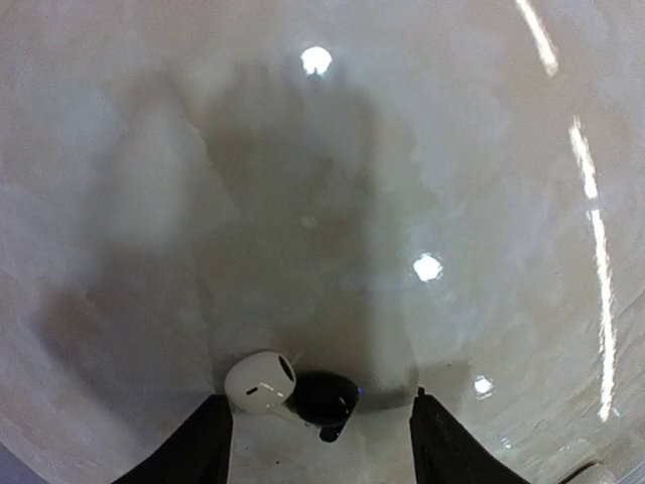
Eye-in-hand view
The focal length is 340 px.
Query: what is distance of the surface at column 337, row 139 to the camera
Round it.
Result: 3 inches
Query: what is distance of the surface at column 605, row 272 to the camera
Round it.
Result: 3 inches
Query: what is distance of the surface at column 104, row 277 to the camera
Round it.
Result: 3 inches
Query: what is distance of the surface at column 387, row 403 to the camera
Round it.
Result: 4 inches
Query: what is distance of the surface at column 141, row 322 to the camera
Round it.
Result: 3 inches
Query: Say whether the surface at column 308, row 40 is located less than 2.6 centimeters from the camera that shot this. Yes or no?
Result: no
